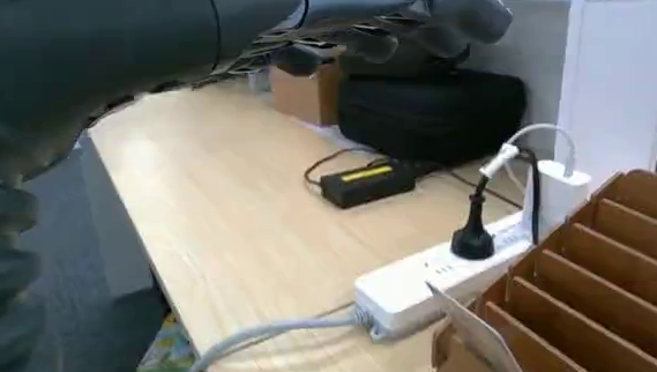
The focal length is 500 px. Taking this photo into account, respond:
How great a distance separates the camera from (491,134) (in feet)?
2.268

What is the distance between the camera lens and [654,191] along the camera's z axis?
263mm

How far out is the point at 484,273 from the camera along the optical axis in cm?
35.7

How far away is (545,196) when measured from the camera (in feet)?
1.215

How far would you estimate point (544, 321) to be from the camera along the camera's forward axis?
0.244m

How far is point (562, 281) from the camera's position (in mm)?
253

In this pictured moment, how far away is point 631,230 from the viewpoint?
258 mm
